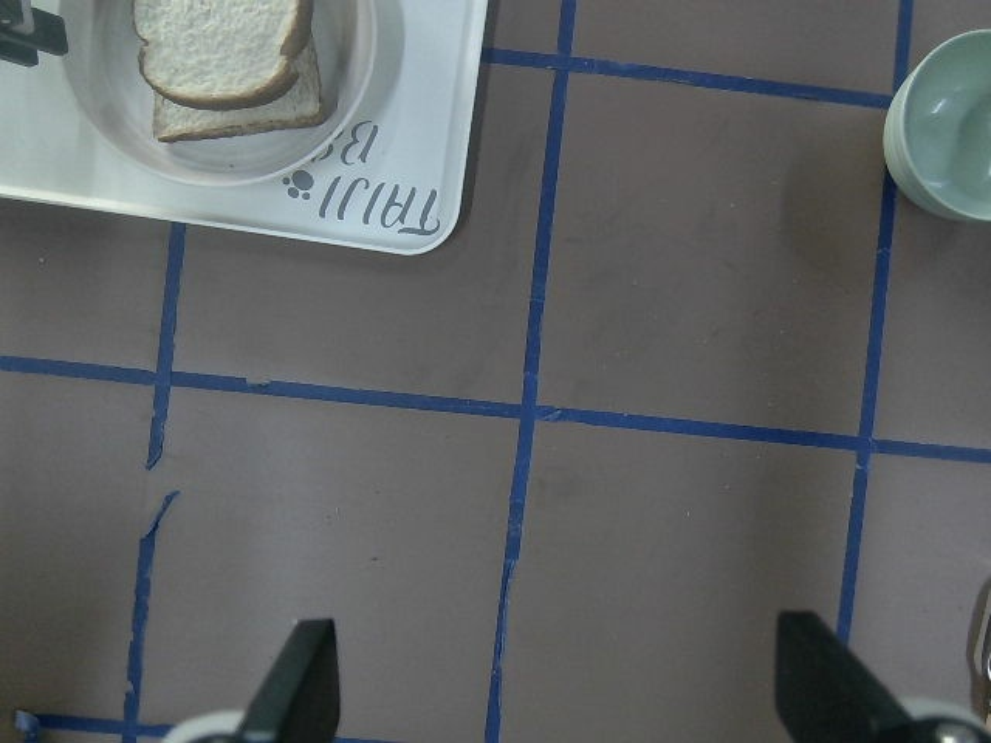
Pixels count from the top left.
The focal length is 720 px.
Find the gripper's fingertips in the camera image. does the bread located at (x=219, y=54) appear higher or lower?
higher
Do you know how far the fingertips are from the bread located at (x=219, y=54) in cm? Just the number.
41.6
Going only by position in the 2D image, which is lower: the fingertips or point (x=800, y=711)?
point (x=800, y=711)
